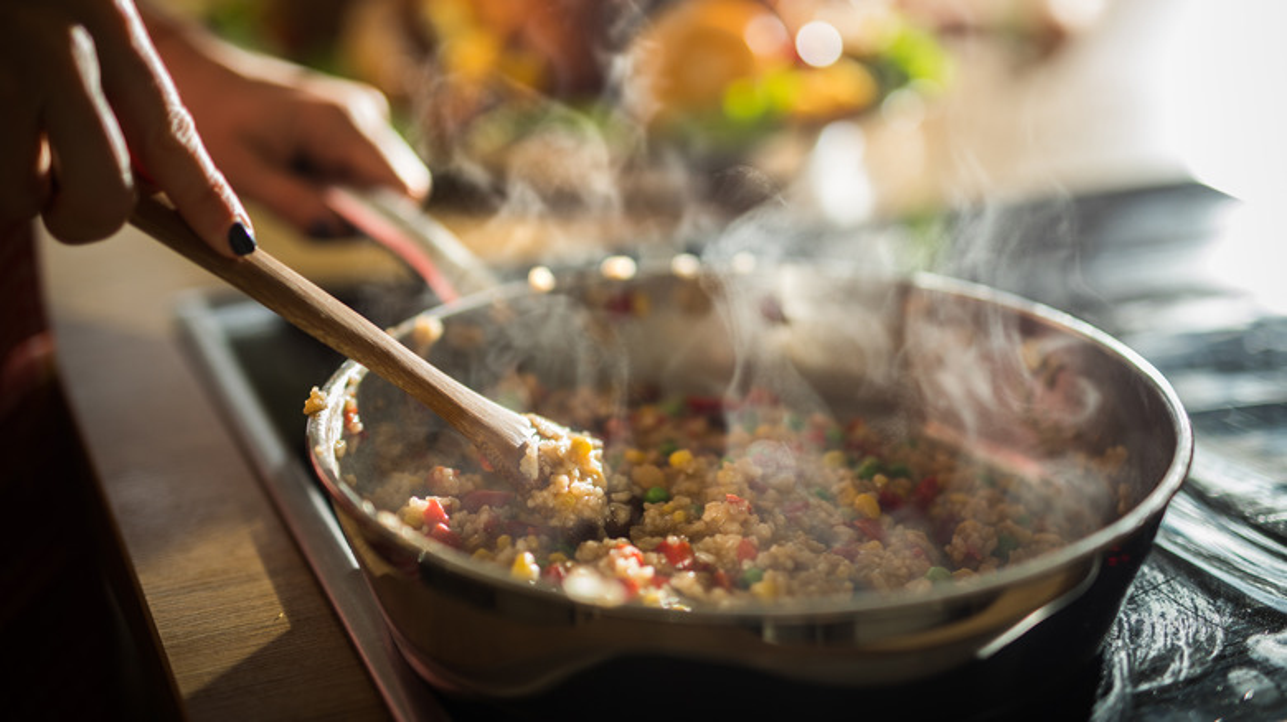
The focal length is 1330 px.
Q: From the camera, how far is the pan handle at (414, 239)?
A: 0.517 m
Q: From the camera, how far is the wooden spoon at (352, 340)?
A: 0.386 m
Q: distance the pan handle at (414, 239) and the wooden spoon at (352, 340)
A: 0.137 m
